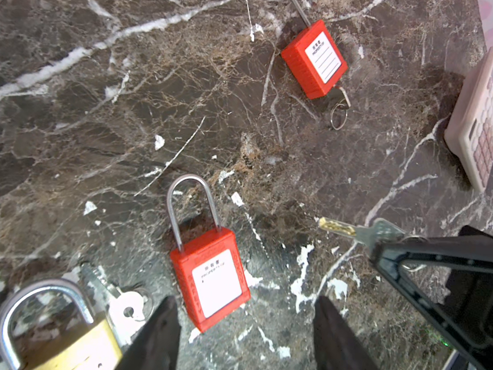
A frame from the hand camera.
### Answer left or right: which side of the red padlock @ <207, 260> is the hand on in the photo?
right

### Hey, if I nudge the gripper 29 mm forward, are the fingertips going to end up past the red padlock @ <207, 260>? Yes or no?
No.

